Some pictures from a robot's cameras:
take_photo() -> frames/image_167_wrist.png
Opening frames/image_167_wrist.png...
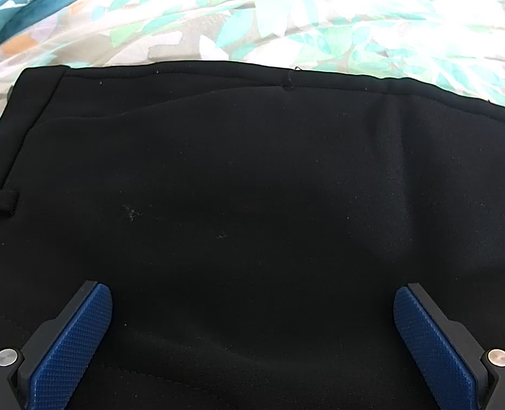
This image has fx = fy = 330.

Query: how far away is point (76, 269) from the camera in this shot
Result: 0.113 m
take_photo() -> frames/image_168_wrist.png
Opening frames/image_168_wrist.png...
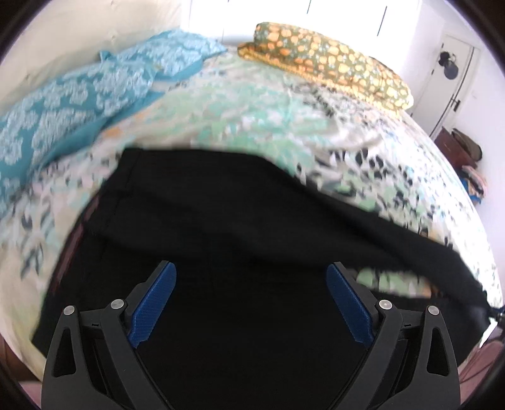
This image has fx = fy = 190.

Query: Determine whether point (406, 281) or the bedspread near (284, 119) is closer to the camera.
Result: point (406, 281)
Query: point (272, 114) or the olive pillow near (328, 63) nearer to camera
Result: point (272, 114)
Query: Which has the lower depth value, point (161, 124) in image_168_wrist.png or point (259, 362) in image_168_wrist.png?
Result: point (259, 362) in image_168_wrist.png
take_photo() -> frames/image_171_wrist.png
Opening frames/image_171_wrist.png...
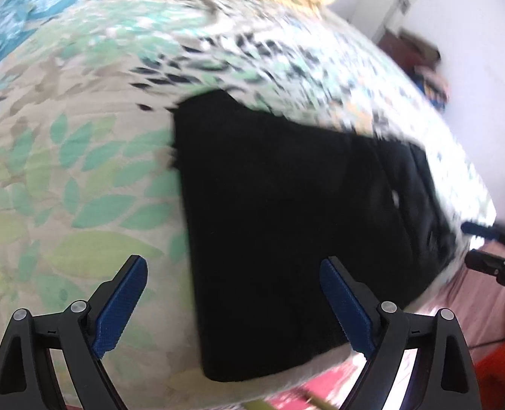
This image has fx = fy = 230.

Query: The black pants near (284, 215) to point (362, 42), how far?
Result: 1.086 m
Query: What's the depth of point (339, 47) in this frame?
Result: 0.611 m
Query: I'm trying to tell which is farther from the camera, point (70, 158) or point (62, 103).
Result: point (62, 103)
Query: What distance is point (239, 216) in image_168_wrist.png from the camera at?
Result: 0.221 m
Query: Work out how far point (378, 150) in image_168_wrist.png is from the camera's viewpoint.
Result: 0.455 m
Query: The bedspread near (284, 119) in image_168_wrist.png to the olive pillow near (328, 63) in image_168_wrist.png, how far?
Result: 0.607 m
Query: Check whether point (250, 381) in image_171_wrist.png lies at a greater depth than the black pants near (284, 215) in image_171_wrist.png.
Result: nope
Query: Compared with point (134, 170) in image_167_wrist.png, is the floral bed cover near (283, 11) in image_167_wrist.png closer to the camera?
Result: nope
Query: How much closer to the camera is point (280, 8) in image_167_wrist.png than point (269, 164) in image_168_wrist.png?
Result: 0.084 m
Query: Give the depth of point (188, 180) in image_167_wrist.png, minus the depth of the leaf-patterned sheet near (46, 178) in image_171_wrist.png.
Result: -0.026 m
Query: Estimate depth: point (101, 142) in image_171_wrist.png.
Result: 0.198 m
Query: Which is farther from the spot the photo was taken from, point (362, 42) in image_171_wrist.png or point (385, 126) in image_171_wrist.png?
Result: point (362, 42) in image_171_wrist.png
